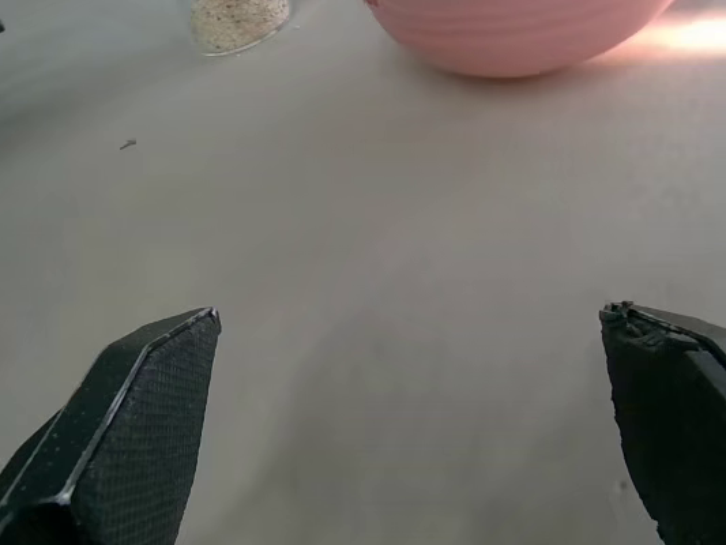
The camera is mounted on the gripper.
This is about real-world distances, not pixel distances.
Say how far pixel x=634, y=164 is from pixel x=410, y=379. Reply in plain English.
Measured point to point, pixel x=634, y=164 and pixel x=410, y=379 are 94 millimeters apart.

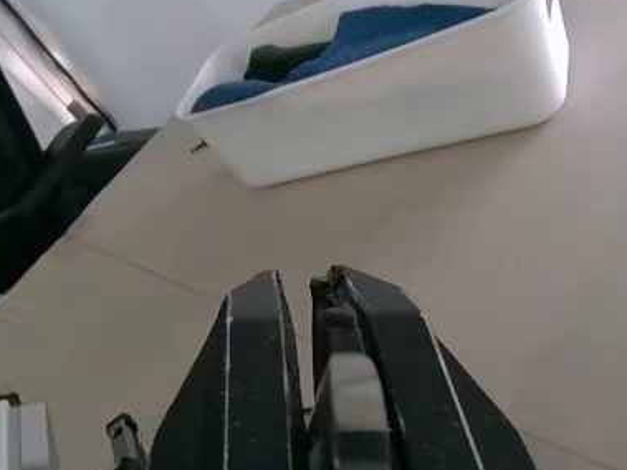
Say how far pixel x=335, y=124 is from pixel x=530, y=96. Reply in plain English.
Measured point to point, pixel x=335, y=124 and pixel x=530, y=96 are 122 millimeters apart.

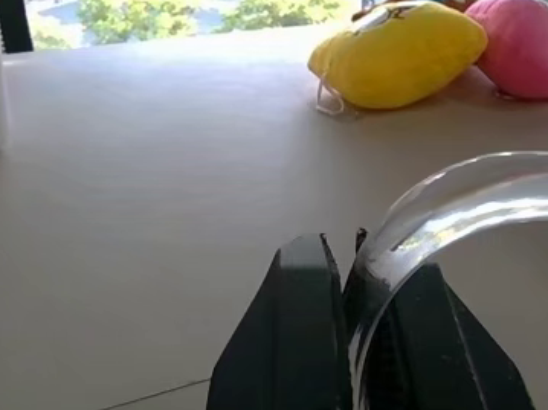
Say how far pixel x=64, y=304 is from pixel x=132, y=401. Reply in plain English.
Measured point to point, pixel x=64, y=304 and pixel x=132, y=401 are 55 millimeters apart.

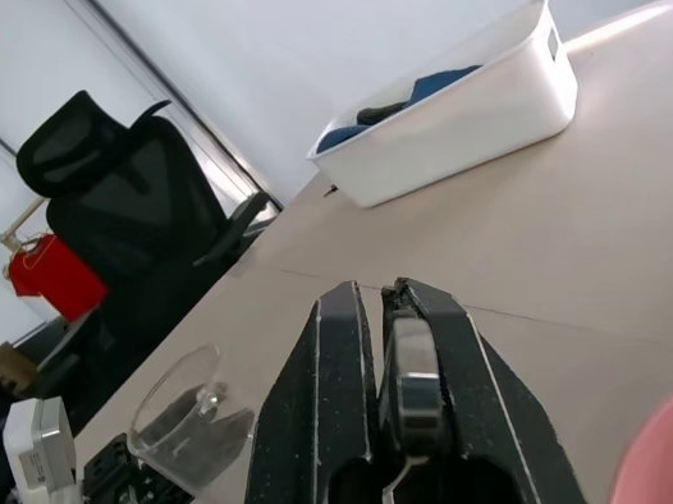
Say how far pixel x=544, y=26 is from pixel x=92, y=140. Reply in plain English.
Measured point to point, pixel x=544, y=26 and pixel x=92, y=140 are 973 millimeters apart.

